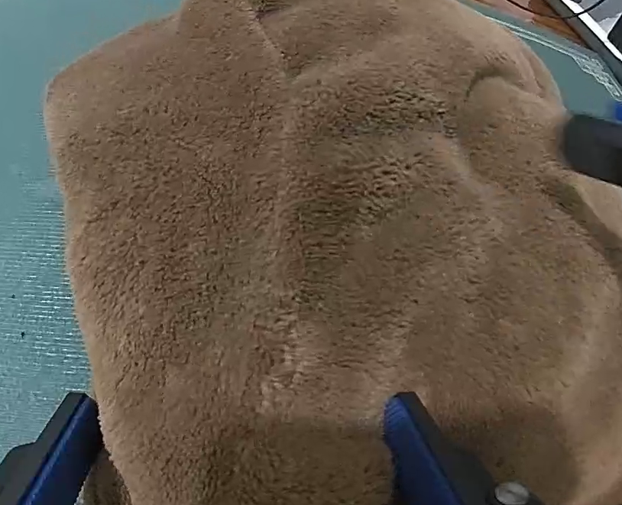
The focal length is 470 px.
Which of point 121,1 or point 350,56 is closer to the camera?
point 350,56

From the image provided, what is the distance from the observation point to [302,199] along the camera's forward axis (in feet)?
0.417

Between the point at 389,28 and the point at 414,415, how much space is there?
129 millimetres

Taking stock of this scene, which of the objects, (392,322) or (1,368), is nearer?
(392,322)

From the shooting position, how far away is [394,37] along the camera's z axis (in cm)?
15.3

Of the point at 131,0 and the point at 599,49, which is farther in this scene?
the point at 599,49

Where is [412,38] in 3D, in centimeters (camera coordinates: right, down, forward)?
(3.8, -7.6, 15.4)

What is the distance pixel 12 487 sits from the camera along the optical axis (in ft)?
0.214

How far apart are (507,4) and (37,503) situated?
26.04 inches

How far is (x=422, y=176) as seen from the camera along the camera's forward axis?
0.137m

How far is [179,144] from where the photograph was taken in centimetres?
12.8

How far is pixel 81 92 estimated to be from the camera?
138mm

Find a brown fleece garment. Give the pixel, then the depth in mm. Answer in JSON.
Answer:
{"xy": [326, 230], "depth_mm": 128}

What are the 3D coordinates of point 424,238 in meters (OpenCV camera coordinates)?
(0.033, -0.004, 0.132)

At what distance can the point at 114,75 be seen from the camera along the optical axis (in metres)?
0.140

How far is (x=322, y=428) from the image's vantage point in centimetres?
10.6

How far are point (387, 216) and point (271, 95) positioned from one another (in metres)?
0.050

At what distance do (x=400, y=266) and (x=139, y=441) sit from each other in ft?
0.268
